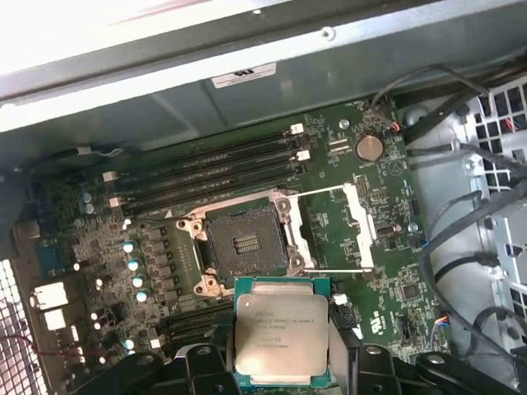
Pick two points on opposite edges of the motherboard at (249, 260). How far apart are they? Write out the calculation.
Real span ≈ 28.6 cm
Edge pixels: (83, 299), (419, 222)
Span in the image = √((419 − 83)² + (299 − 222)²) = 345 px
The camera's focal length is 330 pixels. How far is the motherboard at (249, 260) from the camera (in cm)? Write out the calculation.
Depth = focal length × real span / span in the image = 330 × 28.6 / 345 = 27.4 cm
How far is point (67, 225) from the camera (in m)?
0.27
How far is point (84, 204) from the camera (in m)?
0.27
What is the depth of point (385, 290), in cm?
26.9
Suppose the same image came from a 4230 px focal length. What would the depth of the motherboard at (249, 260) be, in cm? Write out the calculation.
Depth = focal length × real span / span in the image = 4230 × 28.6 / 345 = 350.7 cm
